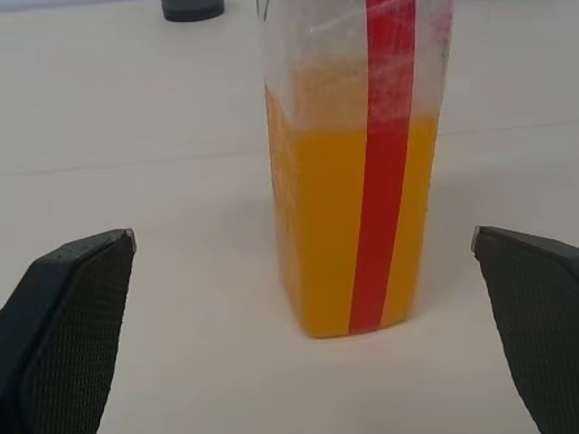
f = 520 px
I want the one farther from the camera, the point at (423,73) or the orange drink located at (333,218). The orange drink located at (333,218).
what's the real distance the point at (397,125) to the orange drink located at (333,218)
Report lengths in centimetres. 3.4 cm.
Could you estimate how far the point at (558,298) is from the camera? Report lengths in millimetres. 79 mm.
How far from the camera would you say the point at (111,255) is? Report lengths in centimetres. 9.0 cm.
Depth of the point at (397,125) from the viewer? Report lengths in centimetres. 14.3 cm.
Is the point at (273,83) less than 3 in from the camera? No.
